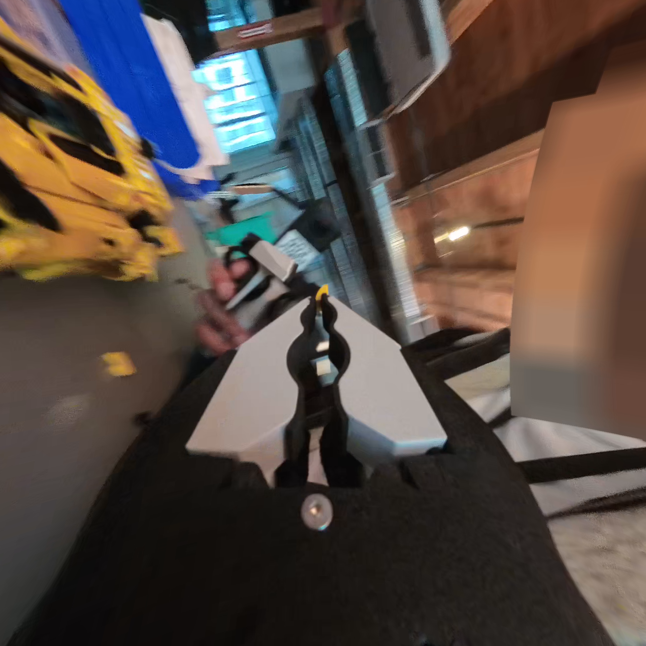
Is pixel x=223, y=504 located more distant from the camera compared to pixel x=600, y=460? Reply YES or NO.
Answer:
NO.
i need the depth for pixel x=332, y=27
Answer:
About 3.58 metres.
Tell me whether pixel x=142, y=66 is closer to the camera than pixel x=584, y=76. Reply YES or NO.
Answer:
YES.
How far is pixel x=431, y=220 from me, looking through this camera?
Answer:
About 4.02 metres.
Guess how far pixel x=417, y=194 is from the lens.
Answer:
About 3.52 metres.
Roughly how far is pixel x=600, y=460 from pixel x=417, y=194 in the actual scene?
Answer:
About 3.87 metres.
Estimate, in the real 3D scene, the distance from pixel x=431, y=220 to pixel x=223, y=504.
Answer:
About 4.56 metres.
